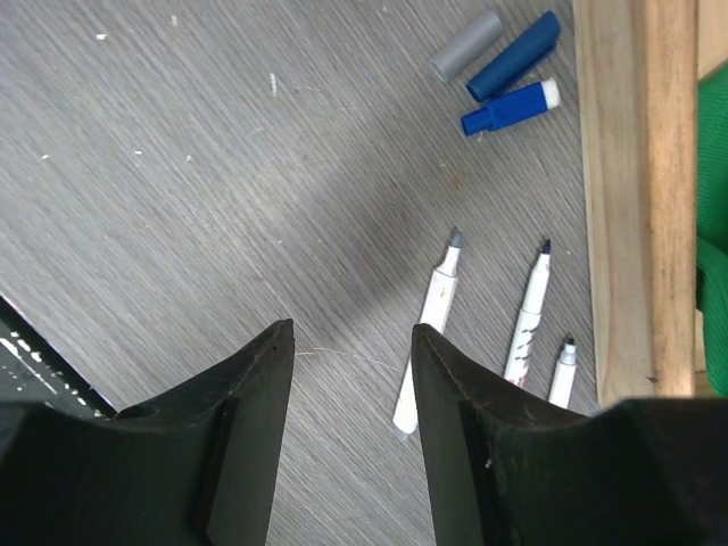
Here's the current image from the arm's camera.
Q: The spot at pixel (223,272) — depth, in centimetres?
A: about 22.1 cm
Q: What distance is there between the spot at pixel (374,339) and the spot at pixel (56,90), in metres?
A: about 0.188 m
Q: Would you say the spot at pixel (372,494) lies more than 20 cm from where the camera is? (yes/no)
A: yes
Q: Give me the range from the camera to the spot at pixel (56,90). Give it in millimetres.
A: about 198 mm
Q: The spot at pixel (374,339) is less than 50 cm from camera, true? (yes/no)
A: yes
